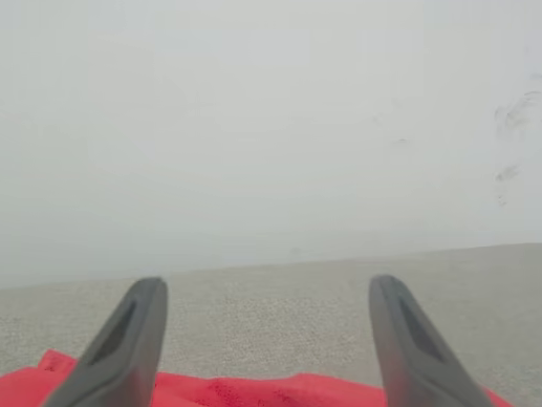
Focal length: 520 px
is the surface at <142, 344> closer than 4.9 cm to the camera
No
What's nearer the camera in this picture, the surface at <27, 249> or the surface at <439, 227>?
The surface at <27, 249>
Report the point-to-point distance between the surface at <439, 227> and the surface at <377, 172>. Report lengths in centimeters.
15.3 cm
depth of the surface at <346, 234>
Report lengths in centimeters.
72.1 cm
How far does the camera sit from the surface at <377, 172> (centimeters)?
70.0 cm
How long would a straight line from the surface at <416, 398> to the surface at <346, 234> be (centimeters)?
65.0 cm
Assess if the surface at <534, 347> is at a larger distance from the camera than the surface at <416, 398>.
Yes
